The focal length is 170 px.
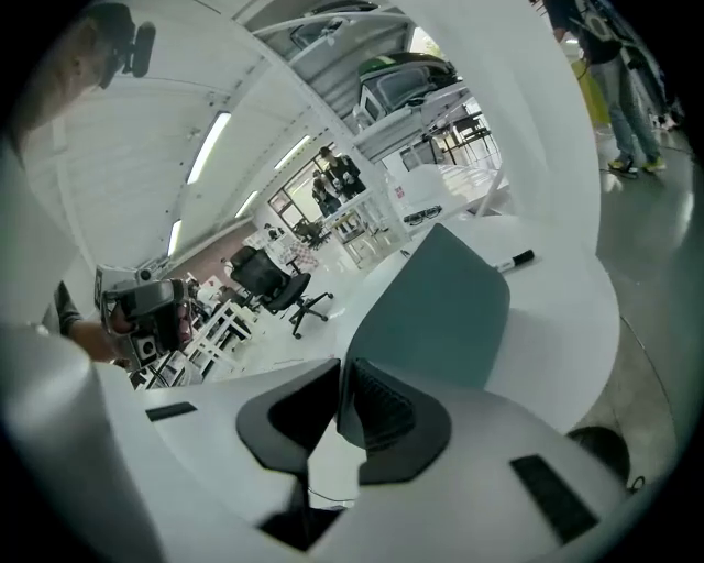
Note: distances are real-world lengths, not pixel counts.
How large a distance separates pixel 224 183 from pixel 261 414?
4.639 metres

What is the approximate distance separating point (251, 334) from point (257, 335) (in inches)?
14.02

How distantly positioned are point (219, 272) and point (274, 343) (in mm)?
3287

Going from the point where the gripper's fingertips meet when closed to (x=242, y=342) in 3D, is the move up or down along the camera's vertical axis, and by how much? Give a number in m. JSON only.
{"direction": "down", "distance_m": 1.205}

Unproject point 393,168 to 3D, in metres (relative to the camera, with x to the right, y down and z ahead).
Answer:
(1.064, -2.862, 3.821)

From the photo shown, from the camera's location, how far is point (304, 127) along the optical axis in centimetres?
294.0

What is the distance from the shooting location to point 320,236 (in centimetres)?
468.8

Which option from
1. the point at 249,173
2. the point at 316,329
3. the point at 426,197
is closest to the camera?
the point at 426,197

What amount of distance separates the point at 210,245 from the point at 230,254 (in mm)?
661

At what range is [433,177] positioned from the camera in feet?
3.593

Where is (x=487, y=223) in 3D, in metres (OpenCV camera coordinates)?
(0.310, -0.125, 0.309)

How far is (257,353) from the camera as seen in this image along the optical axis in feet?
6.898

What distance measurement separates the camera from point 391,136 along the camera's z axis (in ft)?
2.451

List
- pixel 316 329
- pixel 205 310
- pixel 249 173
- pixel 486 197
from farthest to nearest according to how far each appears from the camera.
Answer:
pixel 249 173, pixel 205 310, pixel 316 329, pixel 486 197

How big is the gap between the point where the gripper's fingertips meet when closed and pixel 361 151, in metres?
0.908

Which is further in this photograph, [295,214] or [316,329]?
[295,214]

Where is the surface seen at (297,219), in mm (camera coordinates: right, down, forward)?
(-1606, -1712, 4557)

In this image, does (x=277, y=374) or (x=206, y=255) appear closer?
(x=277, y=374)

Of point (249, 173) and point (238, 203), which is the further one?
point (238, 203)

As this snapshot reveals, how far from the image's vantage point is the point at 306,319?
6.734ft

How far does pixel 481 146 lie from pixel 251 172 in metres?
5.093

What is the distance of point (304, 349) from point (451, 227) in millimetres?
1687

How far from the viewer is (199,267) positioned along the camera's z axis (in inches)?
138.79

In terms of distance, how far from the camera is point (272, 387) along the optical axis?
0.207 feet

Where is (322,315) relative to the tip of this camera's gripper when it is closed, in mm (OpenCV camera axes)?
(-345, 386, 1807)

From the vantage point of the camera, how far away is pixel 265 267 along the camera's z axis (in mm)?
1802

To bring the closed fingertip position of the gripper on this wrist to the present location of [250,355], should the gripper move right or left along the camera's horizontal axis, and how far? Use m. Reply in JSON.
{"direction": "left", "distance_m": 1.568}
